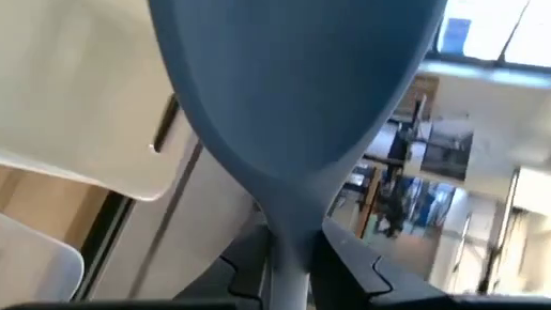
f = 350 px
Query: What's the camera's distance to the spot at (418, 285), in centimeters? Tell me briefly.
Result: 6.3cm from the camera.
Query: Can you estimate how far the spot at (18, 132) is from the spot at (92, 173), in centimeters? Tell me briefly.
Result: Approximately 5.6cm.
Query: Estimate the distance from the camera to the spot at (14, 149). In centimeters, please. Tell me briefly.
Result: Roughly 23.0cm from the viewpoint.
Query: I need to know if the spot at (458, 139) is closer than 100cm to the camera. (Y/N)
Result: N
